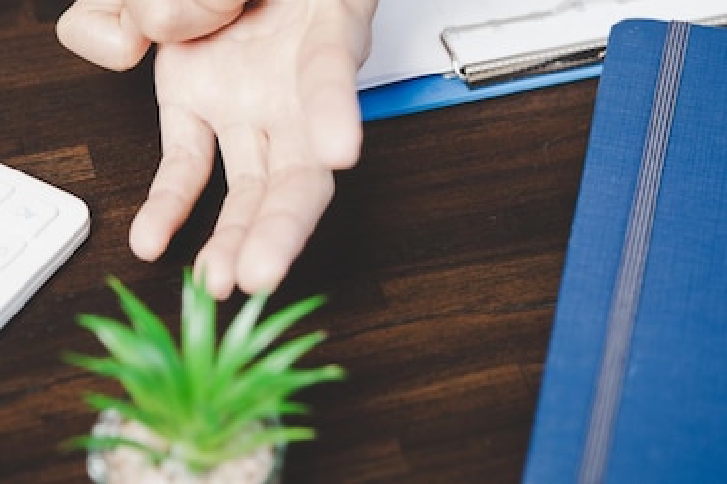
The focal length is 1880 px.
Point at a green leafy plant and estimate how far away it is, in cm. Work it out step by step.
Pixel: (202, 377)
Edges: (67, 359), (341, 377)
Size in the image = √((341 - 67)² + (377 - 359)²) = 275 px
Real size ≈ 7.8 cm
Distance = focal length × real size / size in the image = 1880 × 7.8 / 275 = 53.3 cm
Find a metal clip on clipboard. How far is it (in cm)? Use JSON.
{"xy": [588, 28], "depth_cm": 73.0}
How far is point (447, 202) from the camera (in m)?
0.68
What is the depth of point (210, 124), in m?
0.68
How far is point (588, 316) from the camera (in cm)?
60.4
